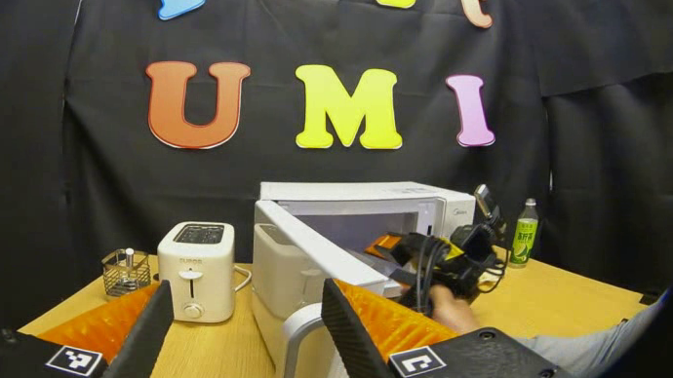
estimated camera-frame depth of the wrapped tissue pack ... no wrapped tissue pack in this image
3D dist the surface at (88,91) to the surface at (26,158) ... 29.4 centimetres
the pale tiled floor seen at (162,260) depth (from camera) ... pale tiled floor not visible
